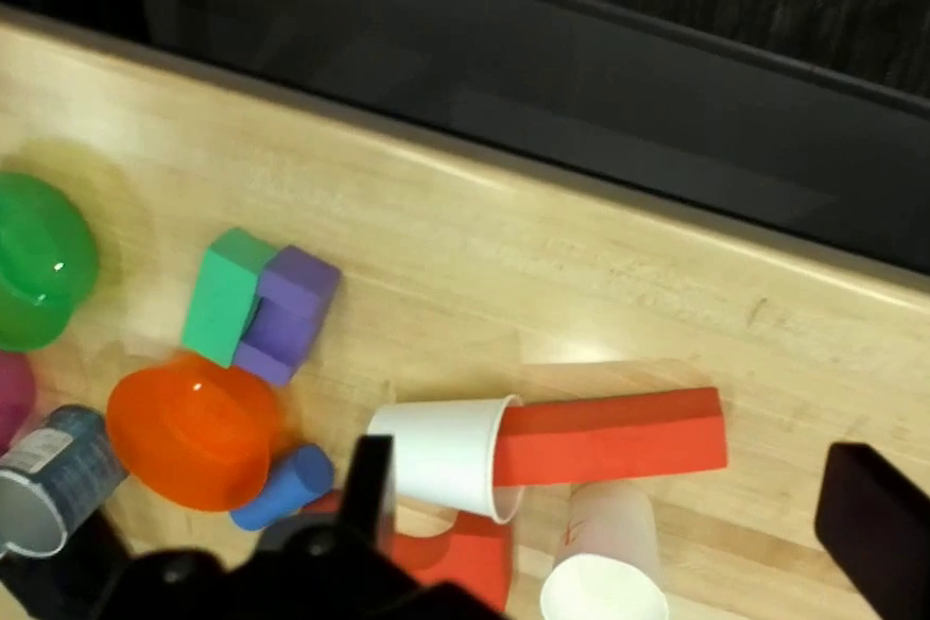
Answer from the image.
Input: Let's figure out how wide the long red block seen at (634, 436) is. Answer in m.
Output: 0.05 meters
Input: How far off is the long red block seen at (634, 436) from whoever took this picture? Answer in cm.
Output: 46 centimeters
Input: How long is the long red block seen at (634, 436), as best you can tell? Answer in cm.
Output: 13 centimeters
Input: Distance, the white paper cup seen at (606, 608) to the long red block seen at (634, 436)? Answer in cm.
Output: 11 centimeters
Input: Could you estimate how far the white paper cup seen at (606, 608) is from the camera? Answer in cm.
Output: 47 centimeters
